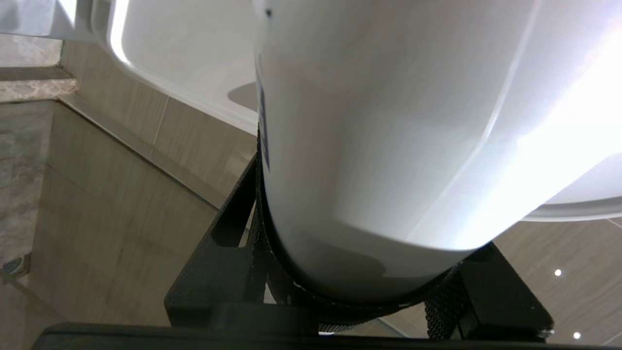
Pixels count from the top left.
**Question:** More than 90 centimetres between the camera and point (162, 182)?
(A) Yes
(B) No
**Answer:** B

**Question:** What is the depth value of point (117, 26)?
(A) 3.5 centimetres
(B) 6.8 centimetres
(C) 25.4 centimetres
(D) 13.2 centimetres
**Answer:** C

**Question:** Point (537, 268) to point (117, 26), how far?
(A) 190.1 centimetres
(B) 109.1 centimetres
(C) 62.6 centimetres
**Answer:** C

